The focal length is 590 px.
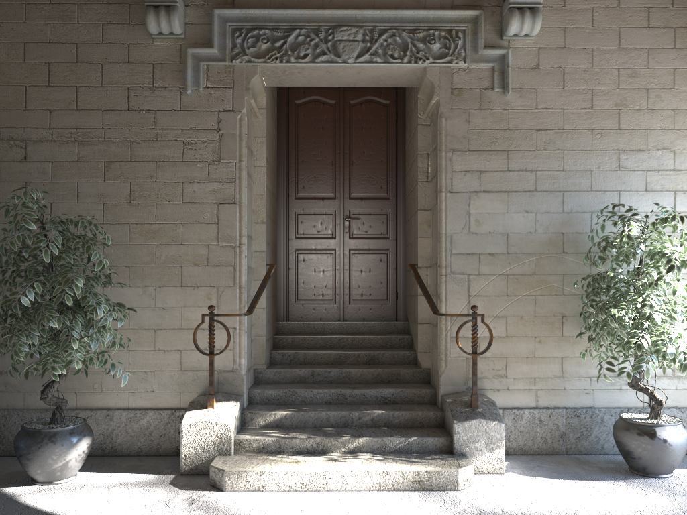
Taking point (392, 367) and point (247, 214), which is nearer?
point (247, 214)

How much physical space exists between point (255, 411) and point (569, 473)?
192 centimetres

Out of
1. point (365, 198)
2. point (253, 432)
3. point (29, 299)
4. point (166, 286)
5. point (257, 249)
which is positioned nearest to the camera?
point (29, 299)

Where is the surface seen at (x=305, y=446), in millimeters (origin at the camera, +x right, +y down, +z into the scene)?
(-222, 944, 3482)

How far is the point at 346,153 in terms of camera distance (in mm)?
5069

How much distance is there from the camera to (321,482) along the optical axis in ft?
10.4

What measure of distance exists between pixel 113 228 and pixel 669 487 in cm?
363

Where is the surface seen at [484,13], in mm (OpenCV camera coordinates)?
(911, -1765, 3854)

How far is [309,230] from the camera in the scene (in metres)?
5.06

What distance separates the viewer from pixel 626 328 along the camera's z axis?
3.33 m

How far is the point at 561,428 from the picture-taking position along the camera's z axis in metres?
3.86

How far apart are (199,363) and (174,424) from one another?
1.38 feet

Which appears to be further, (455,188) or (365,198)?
(365,198)

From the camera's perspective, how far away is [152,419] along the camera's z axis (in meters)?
3.83

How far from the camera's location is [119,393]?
3851 millimetres

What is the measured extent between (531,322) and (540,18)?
192cm

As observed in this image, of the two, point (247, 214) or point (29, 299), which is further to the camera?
point (247, 214)

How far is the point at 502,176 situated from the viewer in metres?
3.88

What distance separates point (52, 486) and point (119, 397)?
725 mm

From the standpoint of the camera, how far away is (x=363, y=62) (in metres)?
3.86

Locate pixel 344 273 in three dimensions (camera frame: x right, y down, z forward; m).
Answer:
(0.01, -0.10, 5.06)

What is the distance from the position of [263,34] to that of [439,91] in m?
1.20

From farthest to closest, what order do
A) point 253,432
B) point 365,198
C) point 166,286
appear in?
point 365,198 > point 166,286 > point 253,432
